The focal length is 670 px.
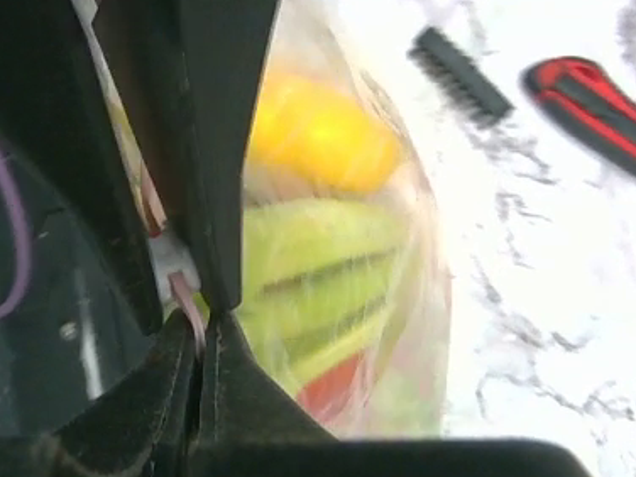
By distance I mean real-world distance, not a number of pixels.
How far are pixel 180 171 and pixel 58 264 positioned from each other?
38.5 cm

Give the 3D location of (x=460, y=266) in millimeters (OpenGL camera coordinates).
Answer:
(89, -18, -434)

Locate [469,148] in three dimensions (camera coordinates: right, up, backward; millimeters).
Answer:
(97, 59, -445)

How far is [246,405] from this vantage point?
0.09 m

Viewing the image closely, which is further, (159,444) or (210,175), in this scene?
(210,175)

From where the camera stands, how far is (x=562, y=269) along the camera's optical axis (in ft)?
1.41

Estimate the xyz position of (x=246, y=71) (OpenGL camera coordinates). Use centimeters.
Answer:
(-1.0, 2.3, -9.0)

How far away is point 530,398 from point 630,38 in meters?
0.24

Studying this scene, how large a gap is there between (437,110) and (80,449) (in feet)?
1.34

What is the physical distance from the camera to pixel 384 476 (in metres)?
0.03

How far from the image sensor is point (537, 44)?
453 mm

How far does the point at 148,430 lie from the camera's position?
0.08 m

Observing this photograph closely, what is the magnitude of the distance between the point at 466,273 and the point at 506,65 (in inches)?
5.52

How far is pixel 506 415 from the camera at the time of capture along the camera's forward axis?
41.9 cm

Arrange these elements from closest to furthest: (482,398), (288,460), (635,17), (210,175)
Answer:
(288,460), (210,175), (482,398), (635,17)

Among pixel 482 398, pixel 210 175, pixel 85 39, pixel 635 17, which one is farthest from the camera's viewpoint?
pixel 635 17

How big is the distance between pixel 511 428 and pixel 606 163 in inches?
6.88

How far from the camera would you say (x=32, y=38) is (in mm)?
65

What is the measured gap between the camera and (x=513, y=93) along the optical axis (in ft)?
1.47

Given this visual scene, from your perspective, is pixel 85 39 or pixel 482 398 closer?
pixel 85 39

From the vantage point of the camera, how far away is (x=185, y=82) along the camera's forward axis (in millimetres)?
84

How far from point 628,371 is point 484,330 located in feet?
0.28

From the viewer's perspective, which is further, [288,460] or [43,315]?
[43,315]
